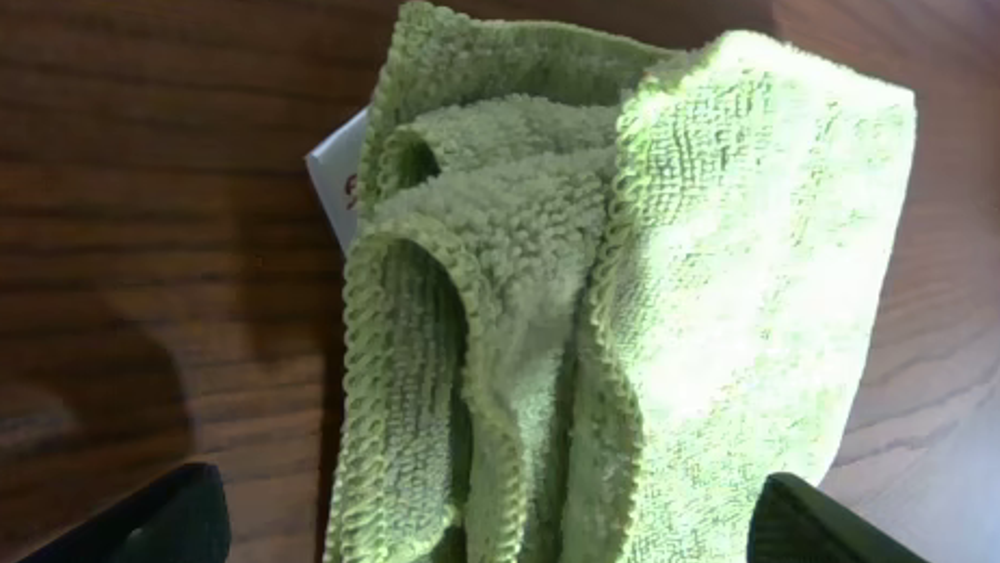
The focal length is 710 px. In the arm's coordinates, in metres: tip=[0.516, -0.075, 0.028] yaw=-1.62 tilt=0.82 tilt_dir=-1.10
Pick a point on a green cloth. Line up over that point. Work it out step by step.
Green cloth: at (620, 252)
Spot straight below the gripper: (451, 491)
Gap right in the picture ≈ 0.016 m
Gap up in the picture ≈ 0.034 m
Picture right, in the arm's axes = (cos(yaw), sin(yaw)) = (cos(-1.62), sin(-1.62)) = (-0.049, -0.999)
Picture up, in the arm's axes = (-sin(yaw), cos(yaw)) = (0.999, -0.049)
Move = gap right * picture right + gap up * picture up = 0.016 * (-0.049, -0.999) + 0.034 * (0.999, -0.049) = (0.033, -0.018) m
Target = tip + move = (0.516, -0.075) + (0.033, -0.018) = (0.549, -0.093) m
Distance to move = sqrt(0.033^2 + (-0.018)^2) = 0.038 m
Lined up to begin with (within 0.02 m)? 0.038 >= 0.02, so no
